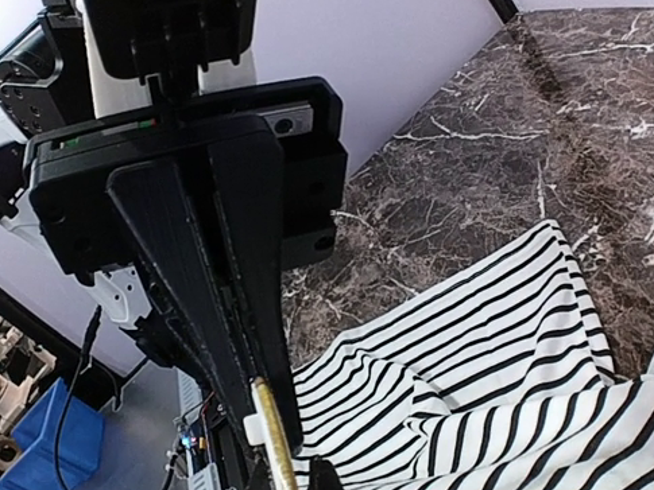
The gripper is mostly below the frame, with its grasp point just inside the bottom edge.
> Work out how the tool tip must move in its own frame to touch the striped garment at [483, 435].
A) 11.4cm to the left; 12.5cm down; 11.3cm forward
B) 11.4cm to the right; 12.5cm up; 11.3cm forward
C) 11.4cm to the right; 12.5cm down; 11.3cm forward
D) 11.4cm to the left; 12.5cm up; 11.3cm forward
C) 11.4cm to the right; 12.5cm down; 11.3cm forward
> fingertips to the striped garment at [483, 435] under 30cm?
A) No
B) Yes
B) Yes
